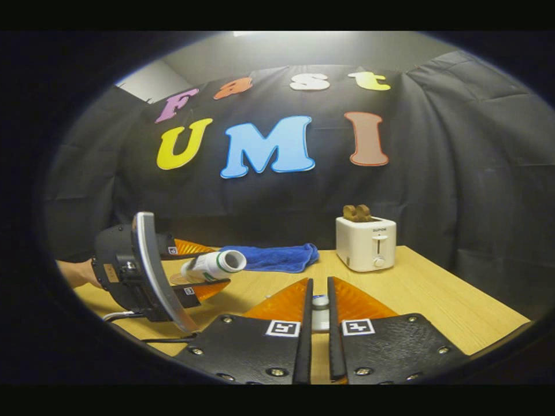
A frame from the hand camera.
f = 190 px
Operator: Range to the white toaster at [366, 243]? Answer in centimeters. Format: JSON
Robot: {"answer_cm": 38.2}
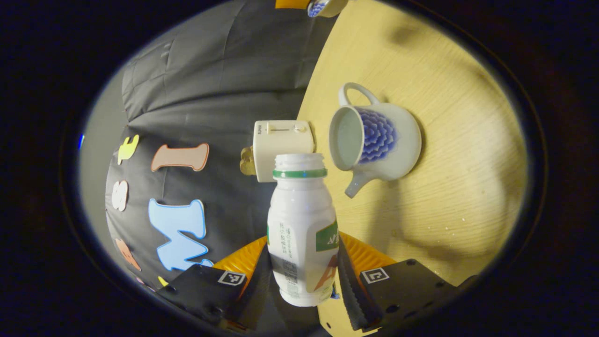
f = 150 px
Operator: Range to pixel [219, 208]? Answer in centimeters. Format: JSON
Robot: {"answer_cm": 46.7}
